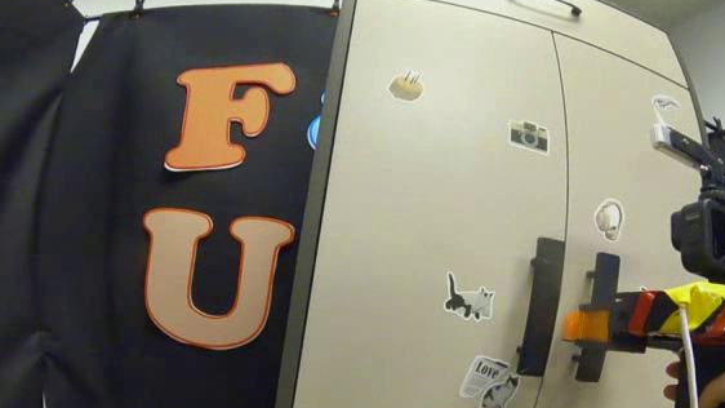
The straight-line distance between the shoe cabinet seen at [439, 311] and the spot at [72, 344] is 842 millimeters.
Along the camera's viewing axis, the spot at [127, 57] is 919 millimeters out.
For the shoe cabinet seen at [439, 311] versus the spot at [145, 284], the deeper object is the spot at [145, 284].
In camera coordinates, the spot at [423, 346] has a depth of 378 millimeters.
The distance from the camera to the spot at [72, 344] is 723 millimeters.
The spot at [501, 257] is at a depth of 404 millimeters.
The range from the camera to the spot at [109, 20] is 933 millimeters.
